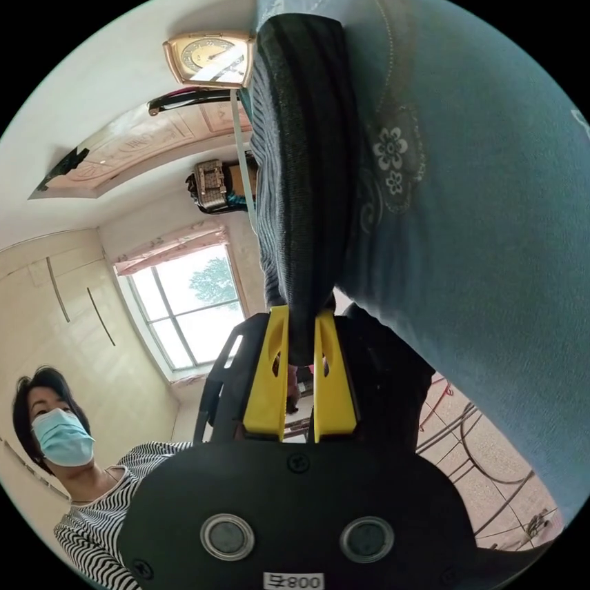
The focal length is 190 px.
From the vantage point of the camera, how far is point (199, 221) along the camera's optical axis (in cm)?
293.7

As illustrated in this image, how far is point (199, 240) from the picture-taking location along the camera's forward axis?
304.7 centimetres

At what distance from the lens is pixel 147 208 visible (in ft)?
8.502

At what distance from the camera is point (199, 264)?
3.336 meters

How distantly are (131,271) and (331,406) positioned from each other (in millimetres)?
4144

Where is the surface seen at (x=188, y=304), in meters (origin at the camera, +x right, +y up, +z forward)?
(-2.177, -0.160, 3.607)

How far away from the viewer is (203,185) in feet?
6.545

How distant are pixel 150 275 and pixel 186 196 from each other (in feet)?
5.420

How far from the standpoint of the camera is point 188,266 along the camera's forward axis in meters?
3.300

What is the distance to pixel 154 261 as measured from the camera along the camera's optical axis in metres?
2.983

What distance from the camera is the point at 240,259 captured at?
3.341 m

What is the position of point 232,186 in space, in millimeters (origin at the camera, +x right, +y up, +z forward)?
(-756, 1328, 2118)

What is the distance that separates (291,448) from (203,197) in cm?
260.0

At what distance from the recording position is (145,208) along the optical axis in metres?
2.587

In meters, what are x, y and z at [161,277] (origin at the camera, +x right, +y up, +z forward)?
(-2.583, 0.382, 3.247)
